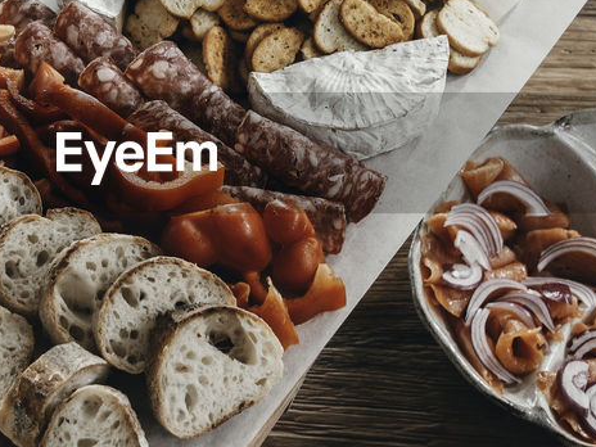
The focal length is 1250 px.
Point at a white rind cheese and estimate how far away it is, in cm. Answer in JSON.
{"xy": [359, 95], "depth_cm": 66.1}
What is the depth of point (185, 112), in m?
0.67
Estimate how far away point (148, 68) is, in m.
0.67
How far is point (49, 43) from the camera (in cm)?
67.7
